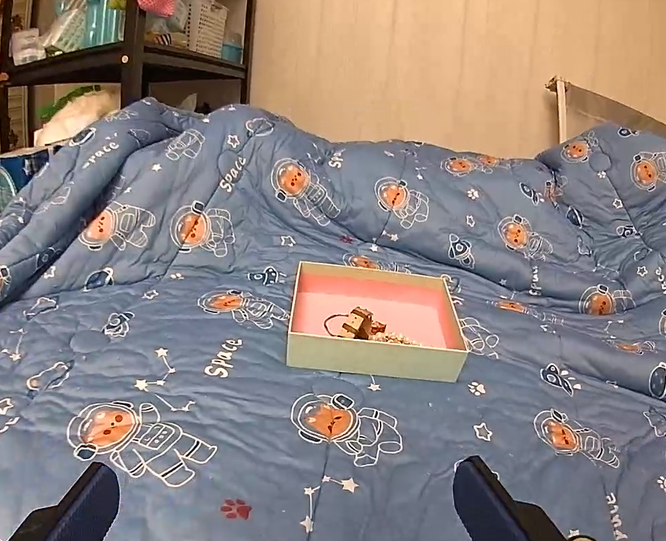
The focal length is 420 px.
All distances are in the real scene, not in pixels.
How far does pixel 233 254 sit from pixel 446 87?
1.17 metres

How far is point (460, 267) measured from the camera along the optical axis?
0.75 metres

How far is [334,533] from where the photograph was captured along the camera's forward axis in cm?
24.9

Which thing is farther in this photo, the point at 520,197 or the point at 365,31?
the point at 365,31

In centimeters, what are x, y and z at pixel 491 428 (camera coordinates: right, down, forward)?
(16.5, 15.3, 38.3)

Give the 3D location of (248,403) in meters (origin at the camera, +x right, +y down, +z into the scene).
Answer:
(-0.078, 0.123, 0.371)

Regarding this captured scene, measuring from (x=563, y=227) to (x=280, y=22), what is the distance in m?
1.27

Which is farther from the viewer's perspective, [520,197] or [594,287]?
[520,197]

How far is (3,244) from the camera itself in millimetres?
488

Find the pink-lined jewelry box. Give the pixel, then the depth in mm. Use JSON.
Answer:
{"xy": [373, 360], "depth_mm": 444}

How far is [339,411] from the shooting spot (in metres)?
0.39

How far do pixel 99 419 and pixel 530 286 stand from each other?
2.334ft

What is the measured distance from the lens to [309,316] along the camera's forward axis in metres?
0.54

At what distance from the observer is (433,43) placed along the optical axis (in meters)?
1.37

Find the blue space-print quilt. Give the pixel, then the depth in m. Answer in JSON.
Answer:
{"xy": [220, 429], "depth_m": 0.332}

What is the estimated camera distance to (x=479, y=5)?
128.4 cm

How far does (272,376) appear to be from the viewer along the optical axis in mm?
419

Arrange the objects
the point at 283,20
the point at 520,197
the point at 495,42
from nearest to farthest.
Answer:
the point at 520,197 → the point at 495,42 → the point at 283,20

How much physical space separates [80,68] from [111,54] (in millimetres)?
102
